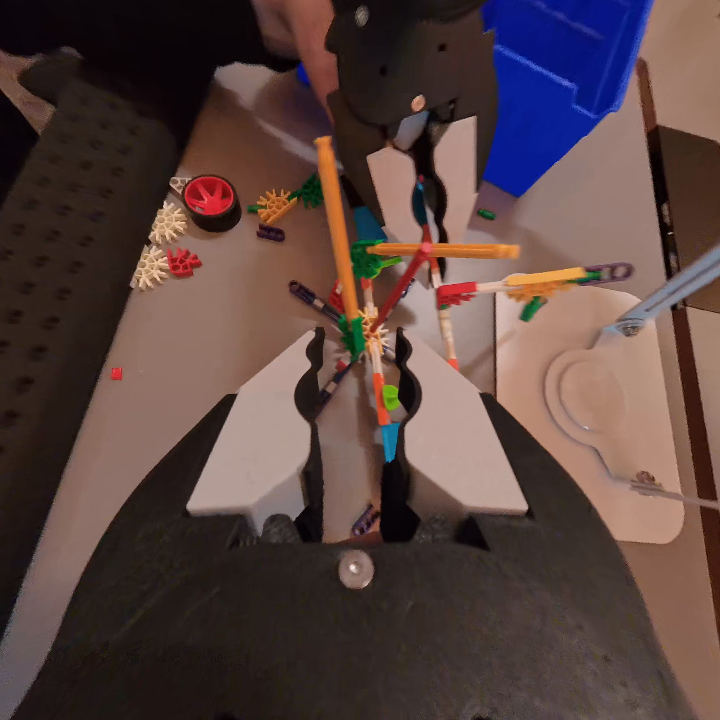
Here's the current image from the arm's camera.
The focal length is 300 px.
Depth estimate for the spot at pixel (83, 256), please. roughly 21.8 cm
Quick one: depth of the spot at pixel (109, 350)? roughly 22.7 cm
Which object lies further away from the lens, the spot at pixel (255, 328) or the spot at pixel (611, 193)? the spot at pixel (611, 193)
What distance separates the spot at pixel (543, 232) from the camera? roughly 31.5 cm
